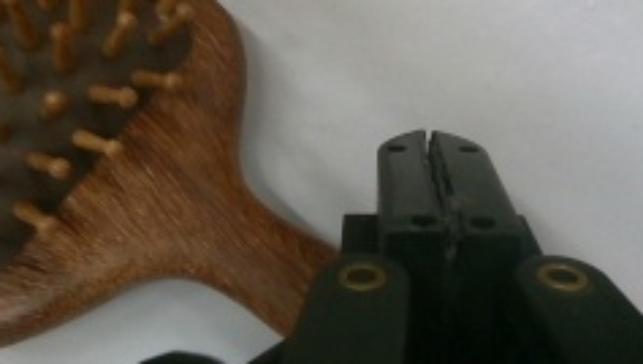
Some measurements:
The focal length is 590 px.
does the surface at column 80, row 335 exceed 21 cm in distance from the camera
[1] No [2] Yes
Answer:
1
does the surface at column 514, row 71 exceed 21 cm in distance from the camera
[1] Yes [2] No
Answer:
2
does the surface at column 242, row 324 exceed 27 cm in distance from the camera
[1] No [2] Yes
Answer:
1
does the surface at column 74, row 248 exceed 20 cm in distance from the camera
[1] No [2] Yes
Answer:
1
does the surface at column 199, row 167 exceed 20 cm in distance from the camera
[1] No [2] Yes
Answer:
1
